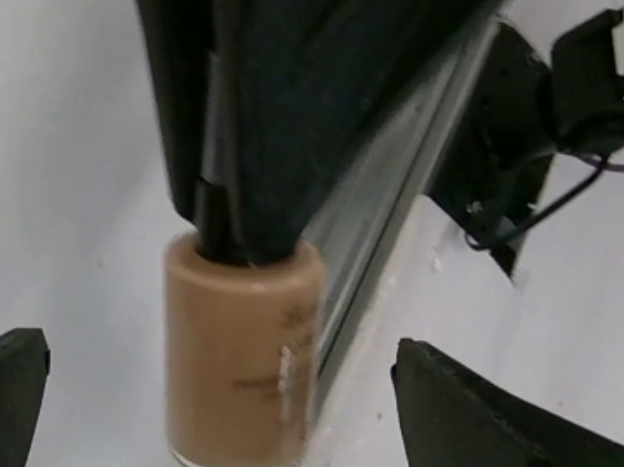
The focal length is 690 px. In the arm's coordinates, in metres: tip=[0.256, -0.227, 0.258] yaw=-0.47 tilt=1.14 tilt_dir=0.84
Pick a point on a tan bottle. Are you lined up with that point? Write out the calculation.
Tan bottle: pixel (240, 322)
Spot straight below the gripper: (212, 352)
Offset right in the image ~ 0.004 m
Offset up in the image ~ 0.006 m
Image right, in the arm's axes = (cos(yaw), sin(yaw)) = (cos(-0.47), sin(-0.47)) = (0.892, -0.453)
Image up, in the arm's axes = (-sin(yaw), cos(yaw)) = (0.453, 0.892)
Move = offset right * image right + offset up * image up = 0.004 * (0.892, -0.453) + 0.006 * (0.453, 0.892) = (0.006, 0.004) m
Target = tip + move = (0.256, -0.227) + (0.006, 0.004) = (0.262, -0.223) m
Distance to move = sqrt(0.006**2 + 0.004**2) = 0.007 m
Lined up (within 0.02 m)? 0.007 < 0.02, so yes
